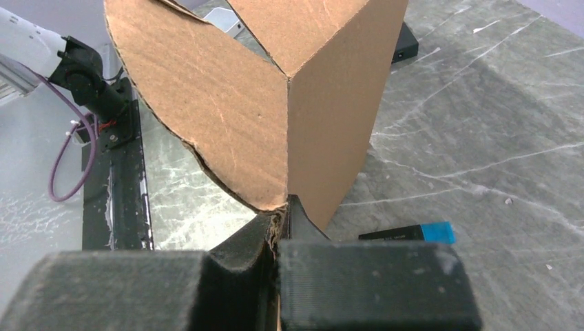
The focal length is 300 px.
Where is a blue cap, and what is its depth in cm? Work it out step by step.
Pixel: (439, 234)
Edge pixels: (423, 235), (453, 232)
Apparent size = sqrt((453 - 423)**2 + (235 - 232)**2) = 30 px
True size ~ 3.3 cm
Distance from the camera = focal length * true size / apparent size = 300 * 3.3 / 30 = 33.0 cm
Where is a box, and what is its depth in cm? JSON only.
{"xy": [270, 118], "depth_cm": 10.1}
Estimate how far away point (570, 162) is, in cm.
35.4
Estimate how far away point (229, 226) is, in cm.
42.5
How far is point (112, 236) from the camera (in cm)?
46.4
